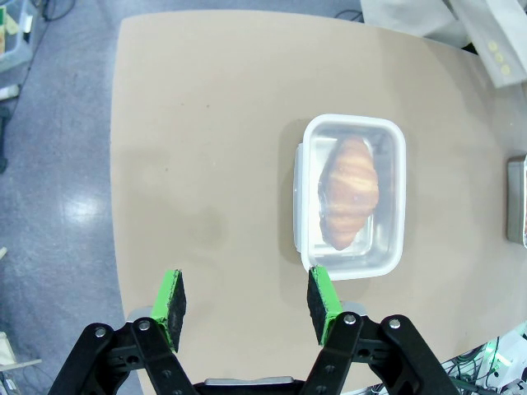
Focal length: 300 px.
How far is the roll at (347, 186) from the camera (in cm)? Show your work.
Real size ~ 13.6 cm
Endpoints: (344, 138), (352, 242)
Size in pixels = sqrt((352 - 344)**2 + (242 - 138)**2) = 104 px
Depth = focal length * real size / size in pixels = 300 * 13.6 / 104 = 39.2 cm
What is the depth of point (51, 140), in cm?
110.9
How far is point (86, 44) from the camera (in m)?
1.093
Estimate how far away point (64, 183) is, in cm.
113.2
